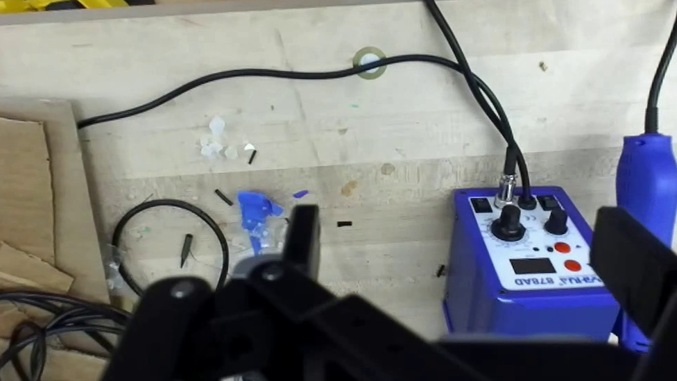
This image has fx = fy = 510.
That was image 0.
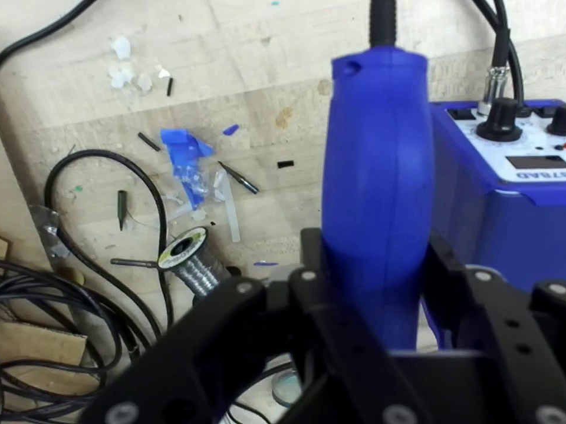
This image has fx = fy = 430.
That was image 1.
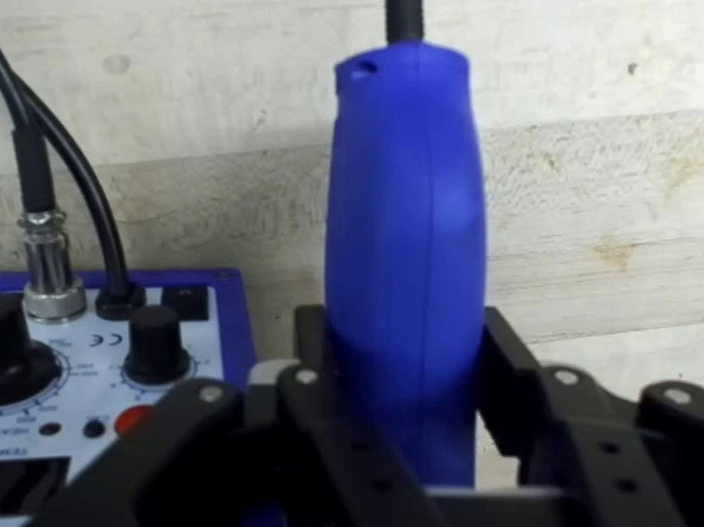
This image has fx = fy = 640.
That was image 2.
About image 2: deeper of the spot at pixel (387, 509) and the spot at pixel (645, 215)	the spot at pixel (645, 215)
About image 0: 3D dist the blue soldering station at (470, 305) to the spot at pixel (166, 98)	29.7cm
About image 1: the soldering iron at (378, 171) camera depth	13.5cm
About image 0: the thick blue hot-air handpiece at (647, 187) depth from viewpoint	36.3cm
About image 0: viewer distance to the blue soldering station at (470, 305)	42.4cm
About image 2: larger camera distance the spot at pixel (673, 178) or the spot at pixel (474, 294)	the spot at pixel (673, 178)
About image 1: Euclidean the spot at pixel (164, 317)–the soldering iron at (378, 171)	38.6cm
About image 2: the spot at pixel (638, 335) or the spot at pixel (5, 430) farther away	the spot at pixel (638, 335)
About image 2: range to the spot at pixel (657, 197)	26.2cm
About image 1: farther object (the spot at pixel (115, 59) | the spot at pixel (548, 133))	the spot at pixel (115, 59)
